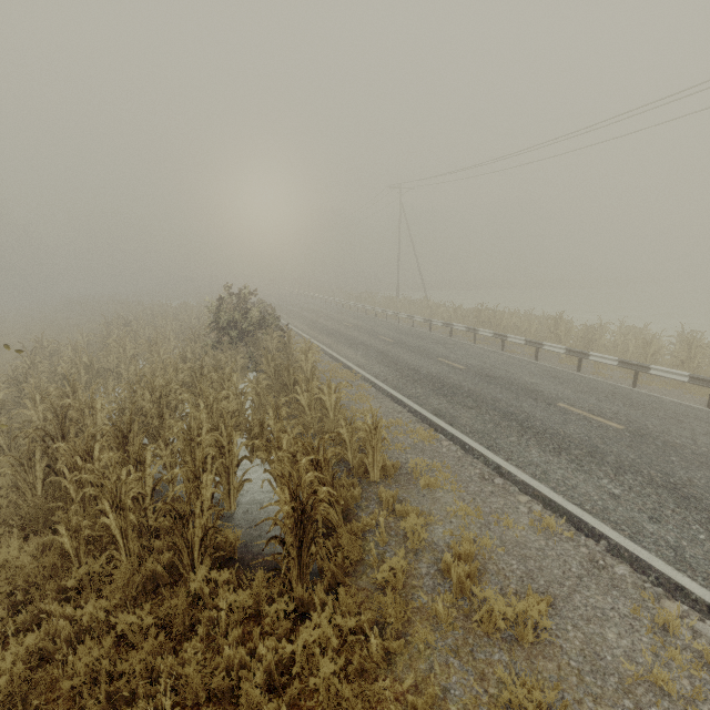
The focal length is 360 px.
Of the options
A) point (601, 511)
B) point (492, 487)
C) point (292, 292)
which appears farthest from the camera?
point (292, 292)

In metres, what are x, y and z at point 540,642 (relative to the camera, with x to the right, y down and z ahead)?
(2.14, 3.31, 4.09)

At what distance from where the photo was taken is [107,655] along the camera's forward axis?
3.85m

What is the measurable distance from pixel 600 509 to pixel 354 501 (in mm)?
4198

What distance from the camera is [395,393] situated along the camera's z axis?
1173 cm

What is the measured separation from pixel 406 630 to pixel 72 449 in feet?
21.2

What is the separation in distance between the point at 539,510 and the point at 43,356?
60.9ft

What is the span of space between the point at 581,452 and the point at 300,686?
6.90 metres

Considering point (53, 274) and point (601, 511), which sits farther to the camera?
point (53, 274)

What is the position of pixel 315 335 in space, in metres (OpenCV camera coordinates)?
(-2.42, -1.19, 21.80)

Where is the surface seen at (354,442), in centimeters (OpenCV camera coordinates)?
(-1, 182, 740)

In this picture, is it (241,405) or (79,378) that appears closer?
(241,405)

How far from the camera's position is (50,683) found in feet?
13.0

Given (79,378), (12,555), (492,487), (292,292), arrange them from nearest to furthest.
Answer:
(12,555), (492,487), (79,378), (292,292)

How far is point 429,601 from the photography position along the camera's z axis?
458cm

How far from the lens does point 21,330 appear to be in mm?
27234

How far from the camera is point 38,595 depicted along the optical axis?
15.5 feet

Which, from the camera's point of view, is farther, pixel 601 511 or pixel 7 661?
pixel 601 511

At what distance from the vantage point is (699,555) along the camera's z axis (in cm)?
500

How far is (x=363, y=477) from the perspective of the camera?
7258 mm

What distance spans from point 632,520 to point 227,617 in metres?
6.24

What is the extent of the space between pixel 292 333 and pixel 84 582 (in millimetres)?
18859

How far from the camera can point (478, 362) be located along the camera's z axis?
48.5 feet
